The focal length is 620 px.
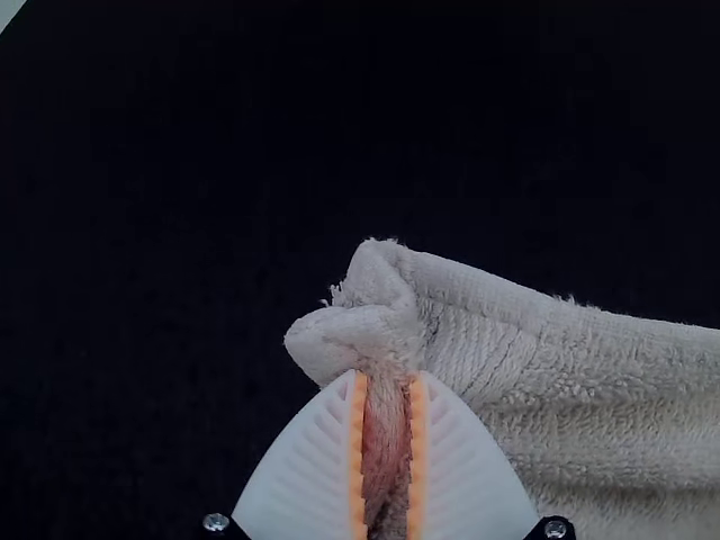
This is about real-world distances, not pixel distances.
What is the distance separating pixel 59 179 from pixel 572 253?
265 mm

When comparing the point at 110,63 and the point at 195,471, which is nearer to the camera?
the point at 195,471

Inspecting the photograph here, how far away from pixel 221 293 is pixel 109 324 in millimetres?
53

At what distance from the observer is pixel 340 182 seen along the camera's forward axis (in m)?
0.290

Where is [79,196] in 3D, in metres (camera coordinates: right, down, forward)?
(-0.160, -0.043, 0.275)

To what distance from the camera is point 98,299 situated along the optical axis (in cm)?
24.6

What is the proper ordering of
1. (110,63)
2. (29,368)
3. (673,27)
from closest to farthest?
(29,368), (110,63), (673,27)

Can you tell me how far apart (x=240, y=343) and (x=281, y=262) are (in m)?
0.042

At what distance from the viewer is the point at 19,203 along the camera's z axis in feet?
0.889

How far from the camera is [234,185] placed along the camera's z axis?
28.5cm

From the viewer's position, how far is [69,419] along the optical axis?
8.51 inches

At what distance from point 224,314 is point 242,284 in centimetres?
1.6

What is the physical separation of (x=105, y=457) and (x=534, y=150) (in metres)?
0.256

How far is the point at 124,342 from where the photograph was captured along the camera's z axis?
0.779 ft

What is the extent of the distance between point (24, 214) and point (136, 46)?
0.462 feet

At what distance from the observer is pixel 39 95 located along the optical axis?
12.47 inches

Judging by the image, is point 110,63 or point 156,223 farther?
point 110,63

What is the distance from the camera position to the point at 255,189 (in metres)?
0.285

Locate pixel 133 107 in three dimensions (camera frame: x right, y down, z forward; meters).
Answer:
(-0.147, -0.098, 0.311)

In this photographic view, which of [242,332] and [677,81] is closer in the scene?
[242,332]

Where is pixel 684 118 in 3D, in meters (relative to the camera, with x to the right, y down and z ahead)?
(0.188, -0.104, 0.345)

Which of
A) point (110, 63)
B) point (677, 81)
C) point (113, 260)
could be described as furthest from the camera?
point (677, 81)

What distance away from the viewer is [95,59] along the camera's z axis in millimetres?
335
